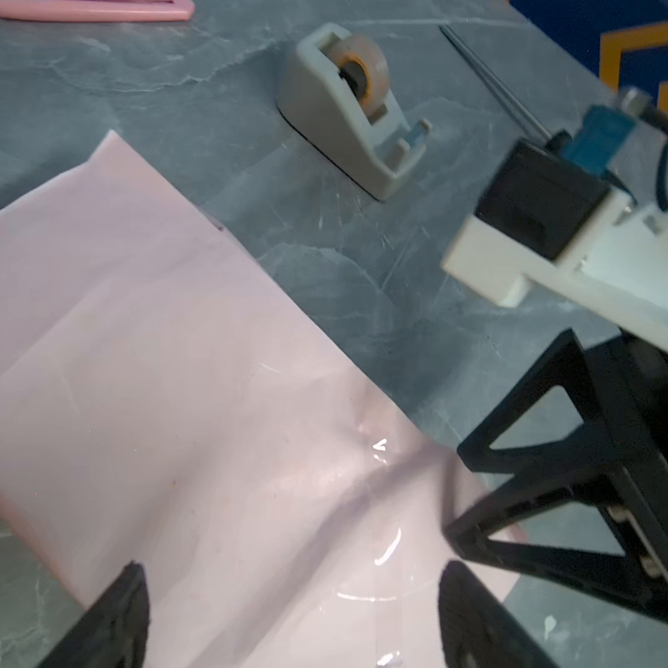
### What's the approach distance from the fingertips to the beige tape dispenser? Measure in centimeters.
27.9

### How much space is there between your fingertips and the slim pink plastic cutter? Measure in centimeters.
39.4

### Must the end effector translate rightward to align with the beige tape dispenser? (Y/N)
Y

